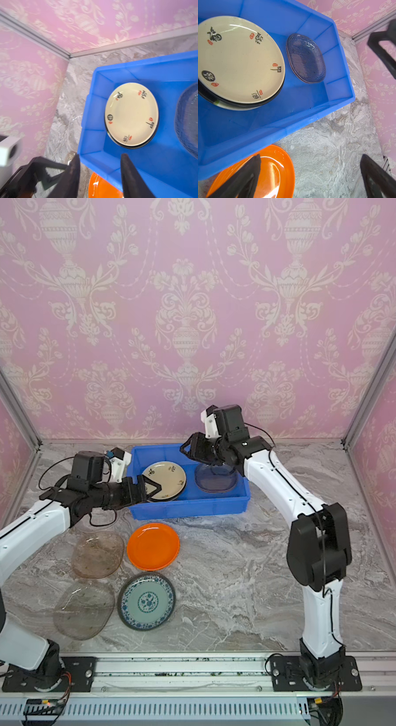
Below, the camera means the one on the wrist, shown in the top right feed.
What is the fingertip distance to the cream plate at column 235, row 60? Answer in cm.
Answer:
21.1 centimeters.
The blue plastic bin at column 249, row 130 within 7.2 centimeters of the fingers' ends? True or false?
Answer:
False.
